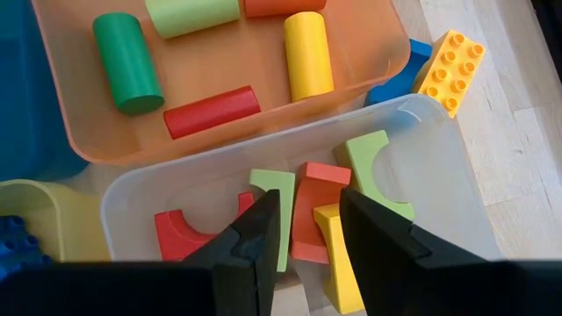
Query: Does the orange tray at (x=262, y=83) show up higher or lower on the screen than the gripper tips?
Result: The orange tray at (x=262, y=83) is higher in the picture.
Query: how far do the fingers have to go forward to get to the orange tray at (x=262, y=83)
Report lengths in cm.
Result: Something like 12.8 cm.
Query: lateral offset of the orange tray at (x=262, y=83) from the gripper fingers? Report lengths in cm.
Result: It's 2.4 cm left.
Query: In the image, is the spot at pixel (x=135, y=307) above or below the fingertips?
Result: In the image, the spot at pixel (x=135, y=307) is below the fingertips.
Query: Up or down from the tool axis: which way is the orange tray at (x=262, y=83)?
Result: Move up.
